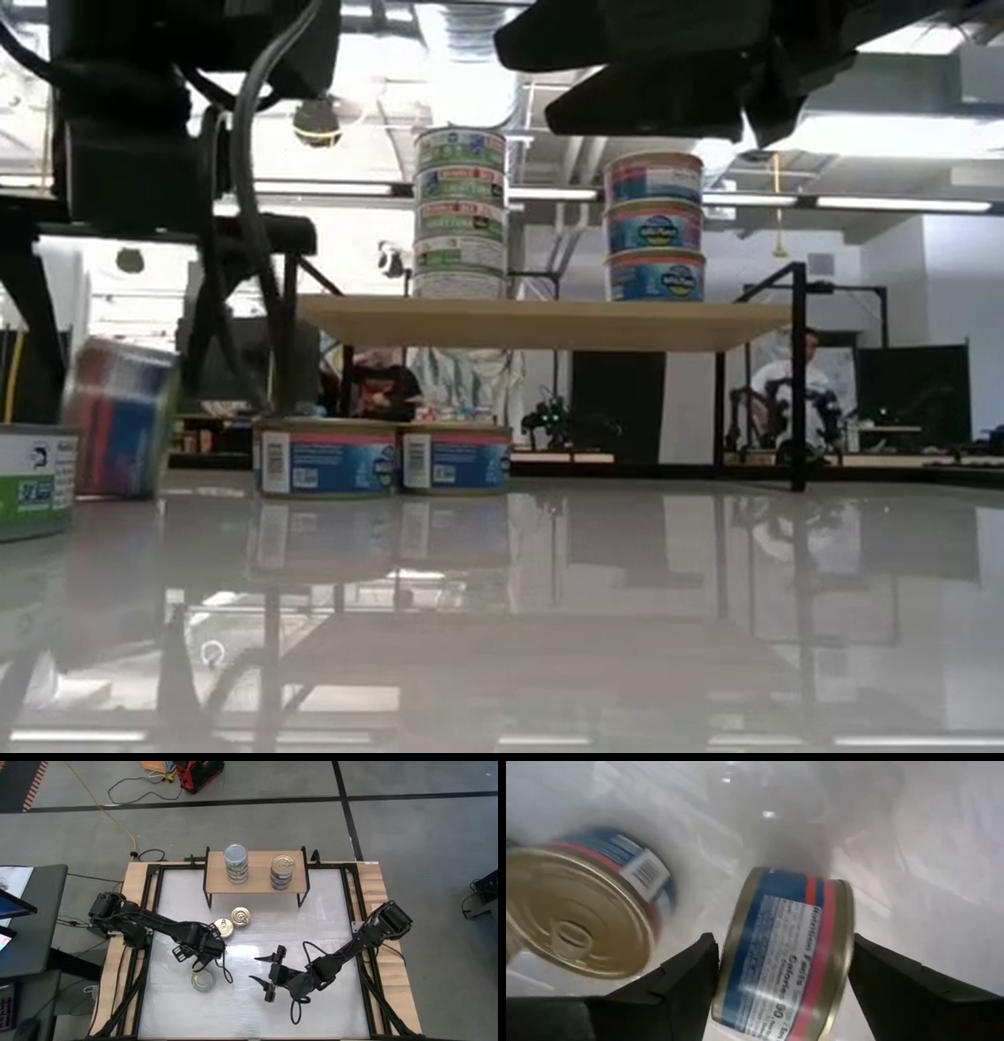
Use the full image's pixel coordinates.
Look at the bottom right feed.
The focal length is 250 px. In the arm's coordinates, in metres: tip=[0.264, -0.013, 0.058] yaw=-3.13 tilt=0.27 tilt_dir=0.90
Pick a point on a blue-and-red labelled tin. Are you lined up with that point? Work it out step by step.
Blue-and-red labelled tin: pixel (787, 954)
Where the gripper would land: (780, 947)
Error right in the image ≈ 0.003 m
Error up in the image ≈ 0.010 m (measured parallel to the ground, though from here the point appears below the landing spot)
Image right, in the arm's axes = (cos(yaw), sin(yaw)) = (cos(-3.13), sin(-3.13)) = (-1.000, -0.012)
Image up, in the arm's axes = (-sin(yaw), cos(yaw)) = (0.012, -1.000)
Move = error right * image right + error up * image up = 0.003 * (-1.000, -0.012) + 0.010 * (0.012, -1.000) = (-0.003, -0.010) m
New position = tip + move = (0.264, -0.013) + (-0.003, -0.010) = (0.261, -0.023) m
Distance to move = sqrt((-0.003)^2 + (-0.010)^2) = 0.010 m
Lined up (within 0.02 m)? 0.010 < 0.02, so yes
